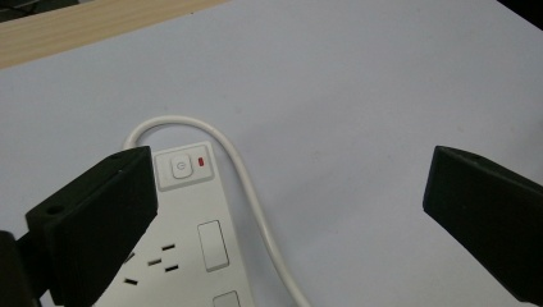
**If a marble started at the power strip and rolled straight toward the right edge of the photo, would it cross the photo's centre line?
a) no b) yes**
b)

**Poking the power strip so it moves toward the image's vertical centre line: left or right side?
a) right b) left**
b)

